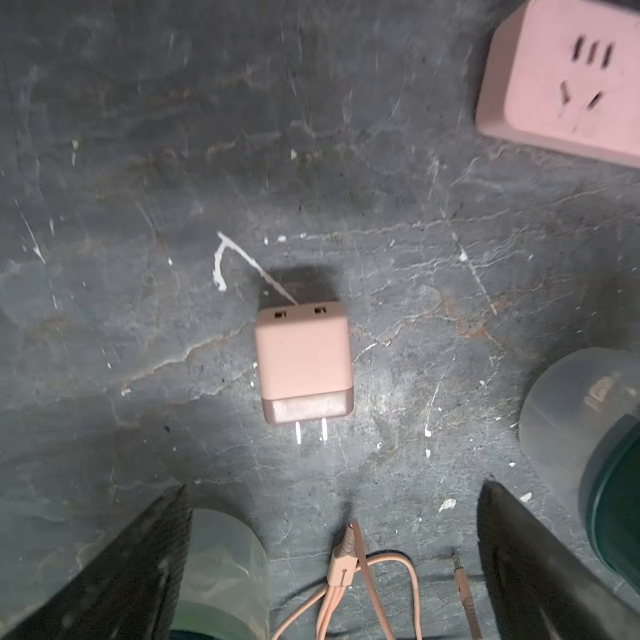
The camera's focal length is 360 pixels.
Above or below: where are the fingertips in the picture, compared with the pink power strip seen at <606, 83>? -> below
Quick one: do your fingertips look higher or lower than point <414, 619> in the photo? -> higher
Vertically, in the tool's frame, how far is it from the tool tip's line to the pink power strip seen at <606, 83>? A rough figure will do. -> 0.10 m up
